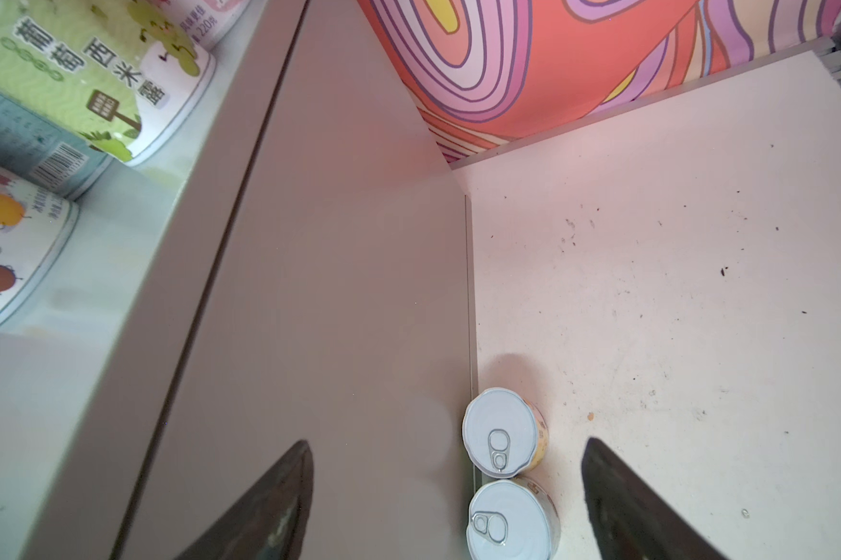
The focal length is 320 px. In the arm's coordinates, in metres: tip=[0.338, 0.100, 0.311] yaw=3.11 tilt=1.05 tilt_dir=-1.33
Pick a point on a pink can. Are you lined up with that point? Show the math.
Pink can: pixel (206, 9)
Going straight down, the gripper lands at: (561, 464)
Error right in the image: about -0.111 m
Error up in the image: about 0.213 m
Image right, in the arm's axes = (cos(yaw), sin(yaw)) = (cos(3.11), sin(3.11)) = (-1.000, 0.032)
Image up, in the arm's axes = (-sin(yaw), cos(yaw)) = (-0.032, -1.000)
Move = error right * image right + error up * image up = -0.111 * (-1.000, 0.032) + 0.213 * (-0.032, -1.000) = (0.104, -0.217) m
Goal = tip + move = (0.338, 0.100) + (0.104, -0.217) = (0.442, -0.117) m
Distance to move = sqrt(0.104^2 + (-0.217)^2) = 0.241 m
Lined up (within 0.02 m)? 0.241 >= 0.02, so no
